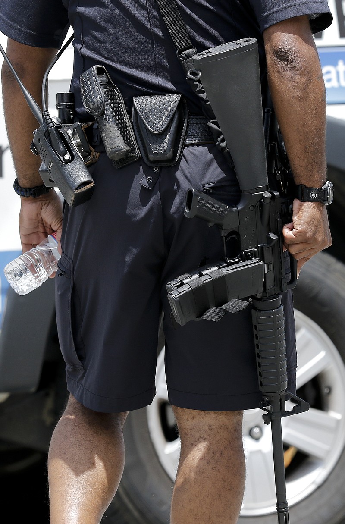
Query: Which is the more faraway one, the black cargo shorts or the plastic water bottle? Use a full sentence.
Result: Given the black cargo shorts and the plastic water bottle, the farther one from the lens is the plastic water bottle.
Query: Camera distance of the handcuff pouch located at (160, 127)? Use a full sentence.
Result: The range from the camera to the handcuff pouch located at (160, 127) is 1.33 m.
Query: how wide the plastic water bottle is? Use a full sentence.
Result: Measured across, the plastic water bottle comes to 0.07 m.
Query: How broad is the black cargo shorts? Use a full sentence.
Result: Width-wise, the black cargo shorts comes in at 0.39 m.
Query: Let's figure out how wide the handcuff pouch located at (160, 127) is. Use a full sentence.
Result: Edge to edge, the handcuff pouch located at (160, 127) spans 0.08 m.
